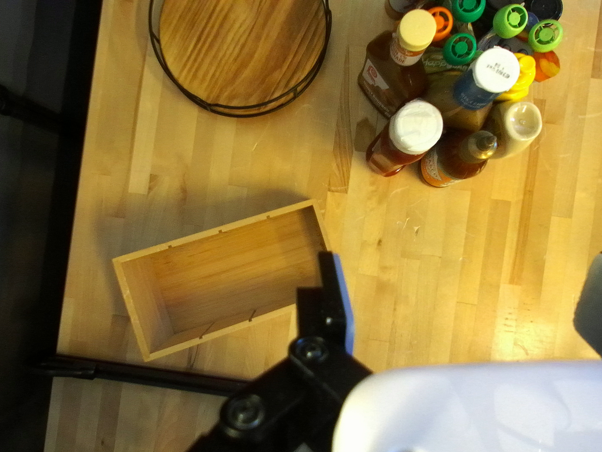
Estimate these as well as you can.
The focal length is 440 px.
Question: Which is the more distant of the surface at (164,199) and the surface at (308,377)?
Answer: the surface at (164,199)

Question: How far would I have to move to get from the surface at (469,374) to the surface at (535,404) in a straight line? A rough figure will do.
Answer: 1 cm

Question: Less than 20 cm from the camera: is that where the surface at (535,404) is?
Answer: yes

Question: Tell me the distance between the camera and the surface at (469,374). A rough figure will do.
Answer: 8 cm

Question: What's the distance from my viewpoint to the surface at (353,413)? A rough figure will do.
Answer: 7 cm

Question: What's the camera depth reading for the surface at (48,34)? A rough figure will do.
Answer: 75 cm

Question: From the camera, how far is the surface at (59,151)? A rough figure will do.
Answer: 80 cm

